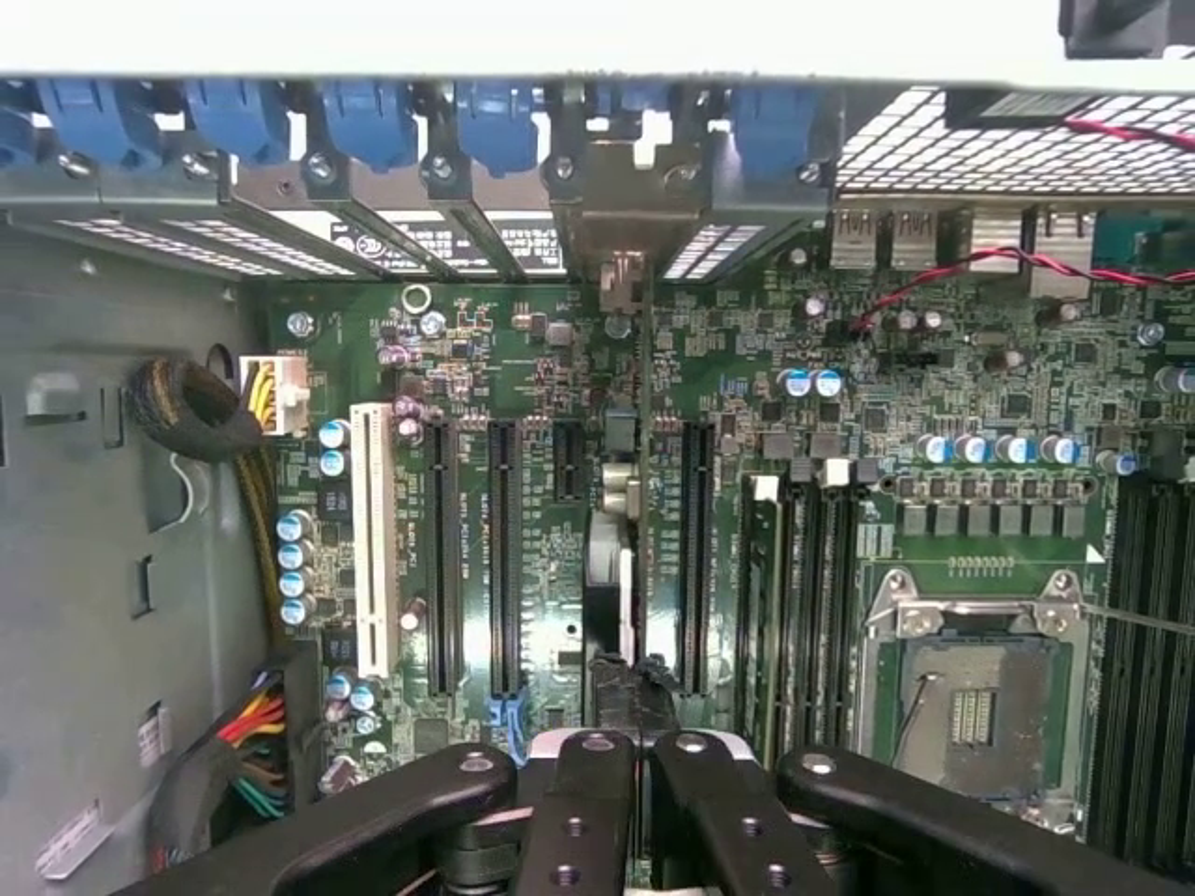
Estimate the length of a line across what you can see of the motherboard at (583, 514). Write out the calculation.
Physical span: about 27.4 cm
Endpoints: (280, 491), (1110, 556)
Span in the image = sqrt((1110 - 280)^2 + (556 - 491)^2) = 833 px
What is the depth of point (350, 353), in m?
0.23
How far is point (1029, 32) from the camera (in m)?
0.08
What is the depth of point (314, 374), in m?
0.23
